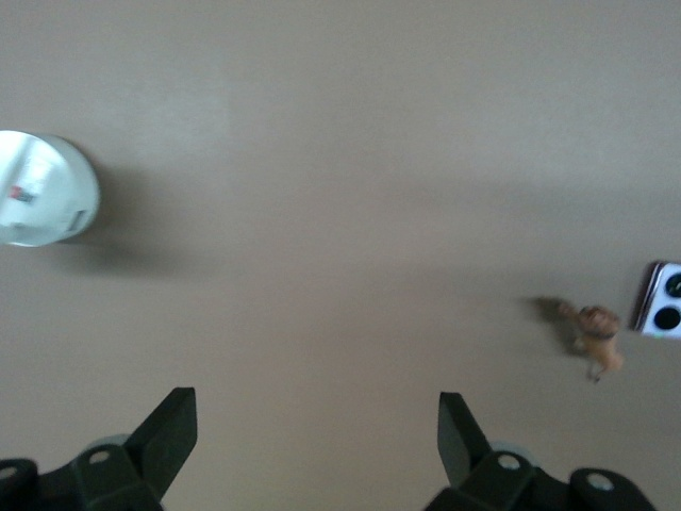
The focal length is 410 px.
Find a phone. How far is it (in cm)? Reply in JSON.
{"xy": [658, 308], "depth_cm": 46.6}
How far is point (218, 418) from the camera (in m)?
0.51
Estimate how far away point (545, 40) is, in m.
0.41
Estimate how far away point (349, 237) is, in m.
0.46
